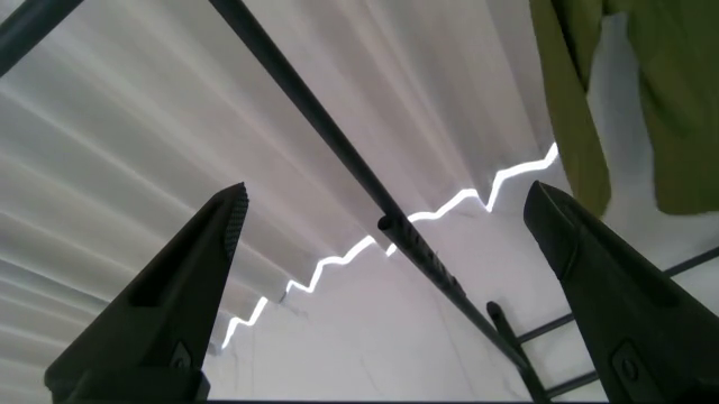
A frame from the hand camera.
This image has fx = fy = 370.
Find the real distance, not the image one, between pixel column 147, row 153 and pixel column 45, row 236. ~44.6 centimetres
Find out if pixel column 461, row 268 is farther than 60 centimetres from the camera yes
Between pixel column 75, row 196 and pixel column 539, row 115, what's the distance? ~143.0 centimetres
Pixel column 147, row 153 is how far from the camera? ~99.9 centimetres
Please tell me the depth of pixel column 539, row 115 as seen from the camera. ~117.6 centimetres
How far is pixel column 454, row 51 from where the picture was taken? ~98.6 centimetres
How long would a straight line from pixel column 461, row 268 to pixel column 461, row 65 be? ~64.1 centimetres
